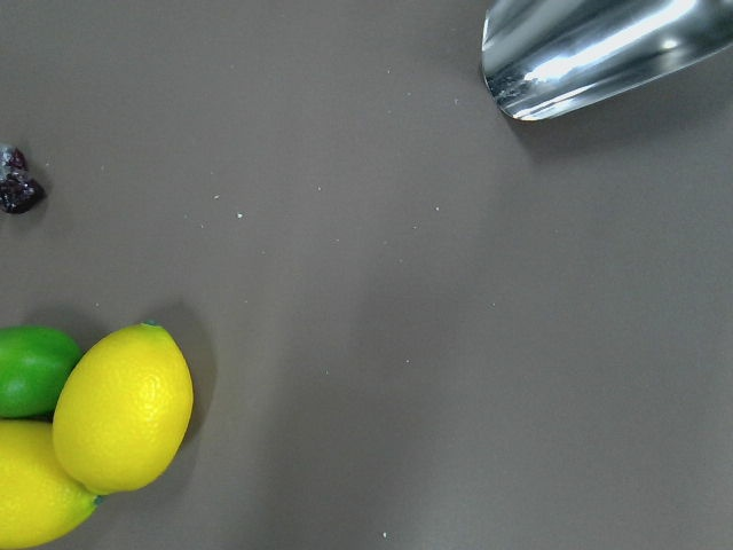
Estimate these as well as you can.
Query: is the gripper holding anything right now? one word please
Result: nothing
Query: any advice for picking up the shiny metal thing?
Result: grip it firmly since the smooth curved surface could be slippery.
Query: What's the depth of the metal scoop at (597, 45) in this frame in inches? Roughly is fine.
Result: Approximately 11 inches.
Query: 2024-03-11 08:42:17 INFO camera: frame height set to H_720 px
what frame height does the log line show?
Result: H_720 px
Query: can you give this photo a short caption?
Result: fruit and shiny metal on grey
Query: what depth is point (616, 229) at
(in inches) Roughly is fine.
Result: I'd say 11 inches.
